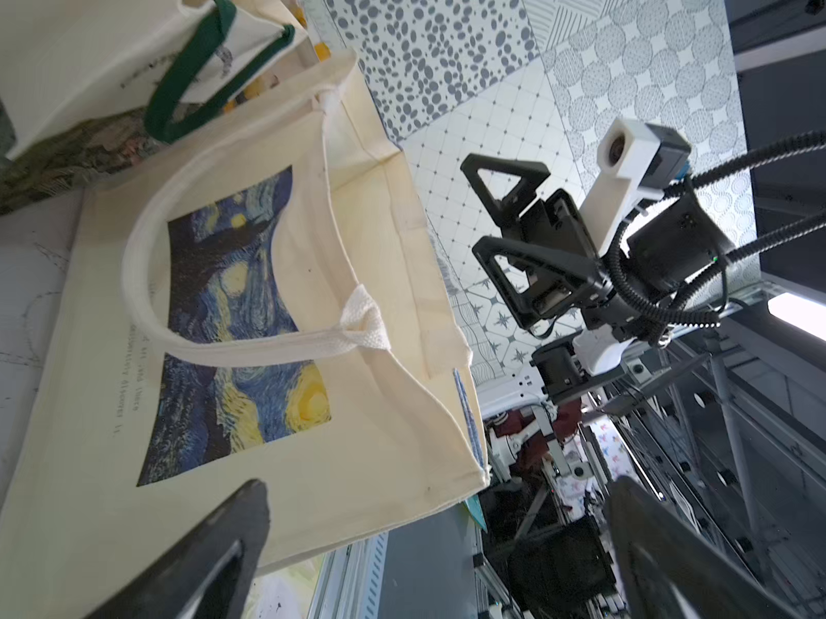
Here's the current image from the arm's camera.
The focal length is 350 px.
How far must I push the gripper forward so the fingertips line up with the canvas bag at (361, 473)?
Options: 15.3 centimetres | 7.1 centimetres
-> 7.1 centimetres
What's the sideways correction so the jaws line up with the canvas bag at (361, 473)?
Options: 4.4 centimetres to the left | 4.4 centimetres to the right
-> 4.4 centimetres to the left
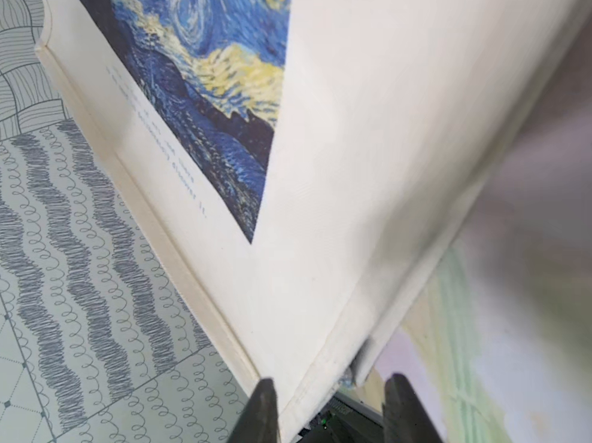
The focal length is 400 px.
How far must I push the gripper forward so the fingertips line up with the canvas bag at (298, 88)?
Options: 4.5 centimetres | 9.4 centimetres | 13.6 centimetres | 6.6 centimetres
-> 4.5 centimetres
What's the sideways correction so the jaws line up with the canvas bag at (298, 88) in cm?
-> 0.9 centimetres to the left
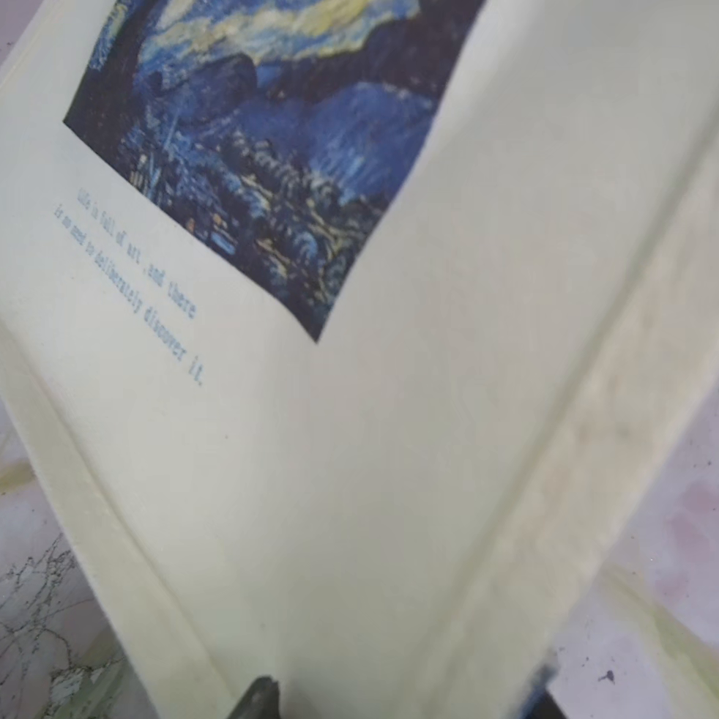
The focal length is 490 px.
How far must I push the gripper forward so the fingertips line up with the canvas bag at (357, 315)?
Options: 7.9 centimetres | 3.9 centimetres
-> 3.9 centimetres
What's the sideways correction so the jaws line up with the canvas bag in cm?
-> 0.8 centimetres to the left
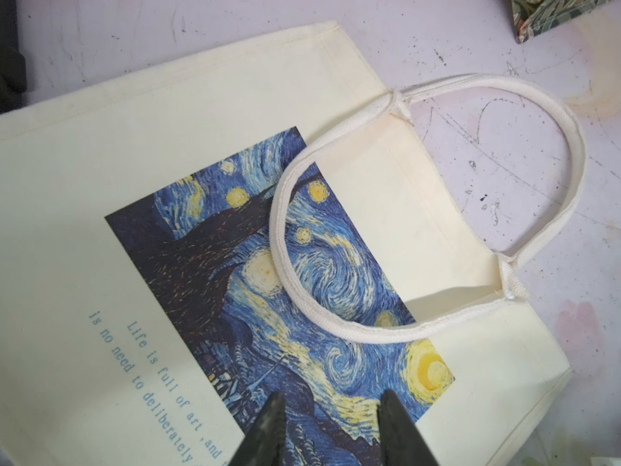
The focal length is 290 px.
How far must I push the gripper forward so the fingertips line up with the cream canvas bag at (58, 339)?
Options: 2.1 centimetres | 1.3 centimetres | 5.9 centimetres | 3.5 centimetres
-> 5.9 centimetres
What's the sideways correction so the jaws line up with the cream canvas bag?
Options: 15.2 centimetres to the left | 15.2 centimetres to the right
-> 15.2 centimetres to the left
